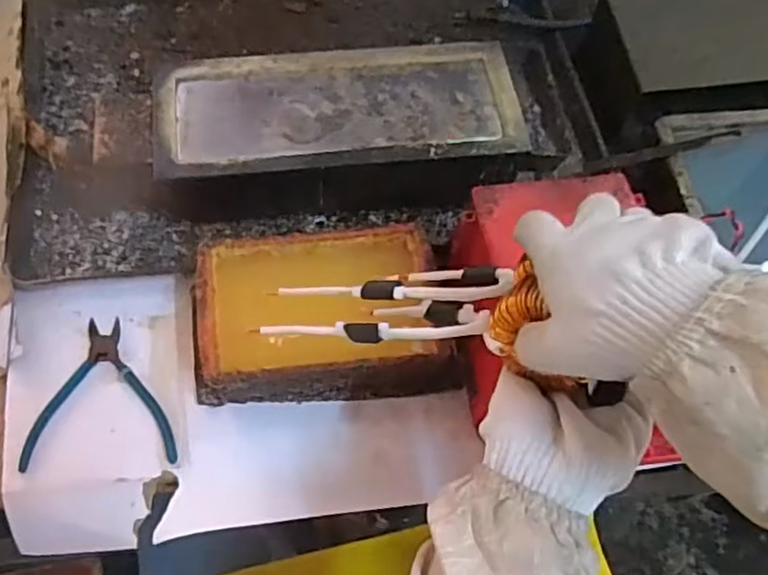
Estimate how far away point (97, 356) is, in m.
0.56
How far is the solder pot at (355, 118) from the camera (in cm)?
64.9
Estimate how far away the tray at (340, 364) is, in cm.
56.6
